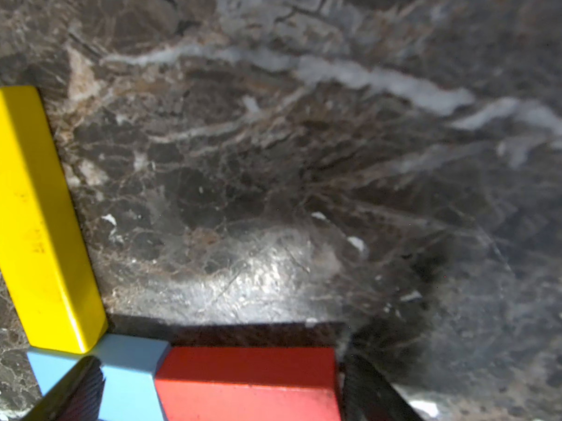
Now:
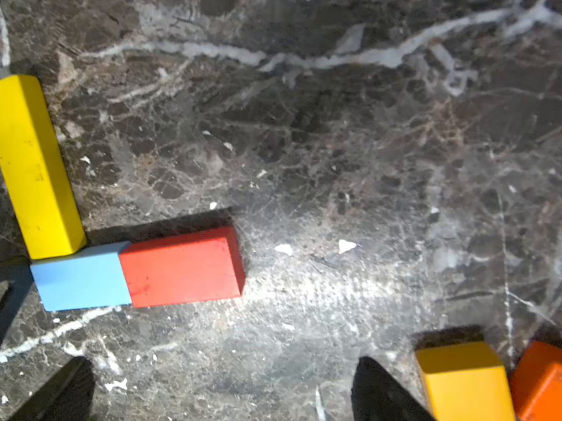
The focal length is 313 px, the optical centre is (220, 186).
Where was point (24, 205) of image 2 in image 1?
[18, 279]
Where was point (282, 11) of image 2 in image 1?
[537, 10]
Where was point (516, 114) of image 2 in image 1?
out of view
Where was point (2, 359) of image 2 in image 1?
[2, 417]
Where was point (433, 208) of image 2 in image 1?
out of view
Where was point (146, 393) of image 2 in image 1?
out of view
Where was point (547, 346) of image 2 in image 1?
out of view
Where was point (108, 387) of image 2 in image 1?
out of view
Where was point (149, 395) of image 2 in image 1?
out of view
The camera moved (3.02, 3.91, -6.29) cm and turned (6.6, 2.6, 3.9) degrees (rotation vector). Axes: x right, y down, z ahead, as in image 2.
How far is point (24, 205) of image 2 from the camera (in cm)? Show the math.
In image 1: (18, 279)
Lens distortion: small, but non-square pixels can throw off triangulation
Depth ≈ 16.7 cm
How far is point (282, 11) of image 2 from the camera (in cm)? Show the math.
In image 1: (537, 10)
Lens distortion: small, but non-square pixels can throw off triangulation
Depth ≈ 12.8 cm
